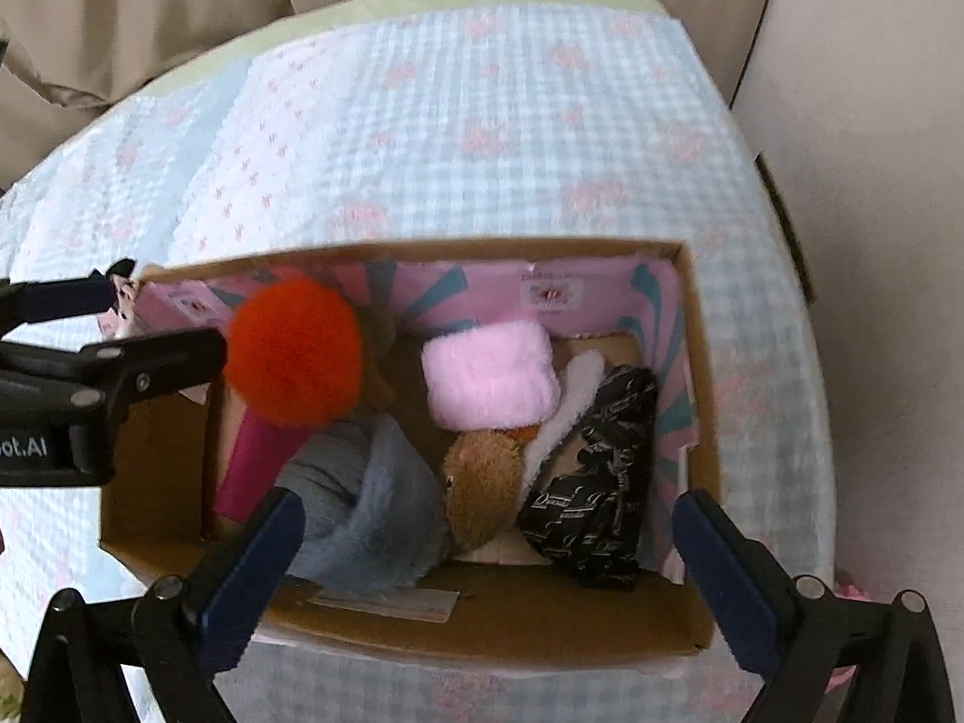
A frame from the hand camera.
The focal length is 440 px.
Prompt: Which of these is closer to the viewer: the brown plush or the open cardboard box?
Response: The open cardboard box.

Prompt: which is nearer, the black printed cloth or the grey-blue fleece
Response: The grey-blue fleece.

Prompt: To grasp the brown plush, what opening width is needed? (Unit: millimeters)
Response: 35 millimeters.

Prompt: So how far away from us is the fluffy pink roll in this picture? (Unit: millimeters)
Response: 204 millimeters.

